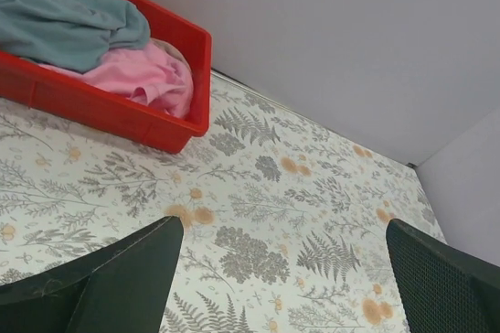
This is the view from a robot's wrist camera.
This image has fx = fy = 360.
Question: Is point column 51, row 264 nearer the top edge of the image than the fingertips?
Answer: no

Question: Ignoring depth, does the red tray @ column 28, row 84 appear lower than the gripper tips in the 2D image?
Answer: no

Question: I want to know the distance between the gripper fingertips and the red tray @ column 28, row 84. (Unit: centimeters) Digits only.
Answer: 44.4

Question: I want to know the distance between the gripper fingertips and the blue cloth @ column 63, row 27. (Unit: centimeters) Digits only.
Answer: 44.5

